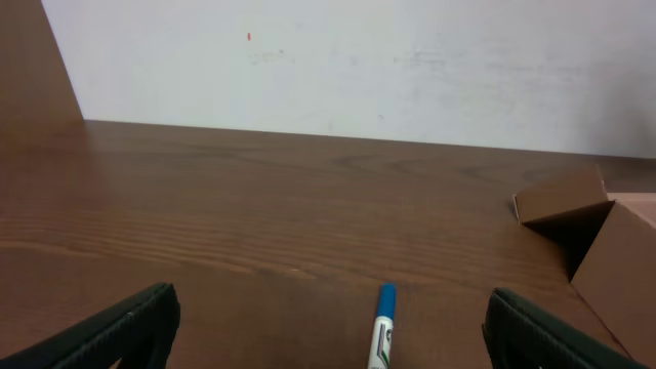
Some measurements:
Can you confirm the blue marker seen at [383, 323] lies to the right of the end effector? Yes
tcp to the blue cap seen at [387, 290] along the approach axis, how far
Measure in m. 0.162 metres
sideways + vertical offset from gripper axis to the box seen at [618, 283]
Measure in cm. 24.1 centimetres to the right and 12.2 centimetres down
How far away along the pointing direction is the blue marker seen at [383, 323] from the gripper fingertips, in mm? 121 millimetres
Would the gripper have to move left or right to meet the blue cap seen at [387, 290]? Right
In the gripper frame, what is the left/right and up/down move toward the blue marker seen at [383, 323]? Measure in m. 0.044 metres to the right and 0.146 metres down
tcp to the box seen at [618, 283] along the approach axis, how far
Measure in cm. 14.1 centimetres
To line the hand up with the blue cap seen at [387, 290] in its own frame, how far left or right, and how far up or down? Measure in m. 0.053 metres to the right and 0.150 metres down
